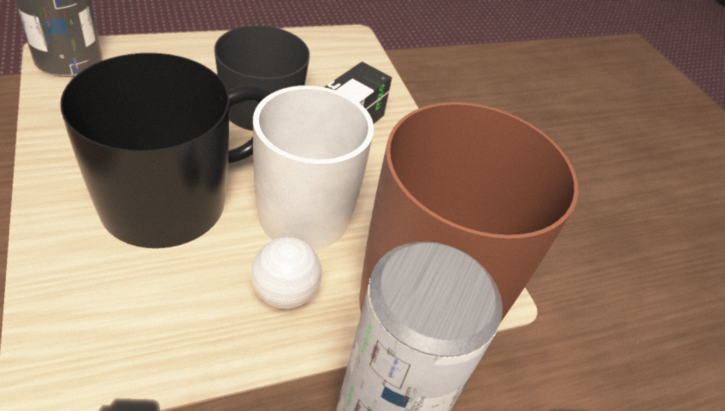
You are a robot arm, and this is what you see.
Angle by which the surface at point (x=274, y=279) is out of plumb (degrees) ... 38
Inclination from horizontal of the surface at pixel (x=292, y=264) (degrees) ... 24
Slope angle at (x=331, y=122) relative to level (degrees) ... 89
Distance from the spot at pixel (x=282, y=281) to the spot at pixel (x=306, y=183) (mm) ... 58
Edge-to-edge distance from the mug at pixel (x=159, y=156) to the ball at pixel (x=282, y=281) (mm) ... 47
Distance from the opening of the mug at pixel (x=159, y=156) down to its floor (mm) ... 84
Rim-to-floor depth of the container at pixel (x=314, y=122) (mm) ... 79
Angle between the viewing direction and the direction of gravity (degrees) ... 44
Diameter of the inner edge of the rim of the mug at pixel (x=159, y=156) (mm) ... 91
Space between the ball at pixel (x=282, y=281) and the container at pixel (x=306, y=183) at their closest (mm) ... 11
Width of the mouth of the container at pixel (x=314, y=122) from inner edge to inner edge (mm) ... 66
